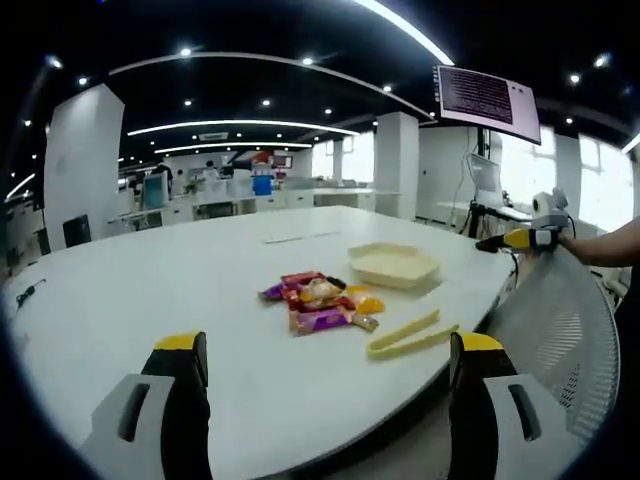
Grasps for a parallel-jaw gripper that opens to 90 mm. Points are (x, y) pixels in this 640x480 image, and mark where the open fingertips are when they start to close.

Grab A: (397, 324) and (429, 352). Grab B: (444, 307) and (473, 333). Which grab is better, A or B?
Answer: A

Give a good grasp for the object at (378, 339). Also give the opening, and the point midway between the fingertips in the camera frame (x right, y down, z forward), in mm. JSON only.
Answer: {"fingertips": [[402, 324], [429, 348]], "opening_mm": 58, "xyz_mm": [115, 123, 246]}

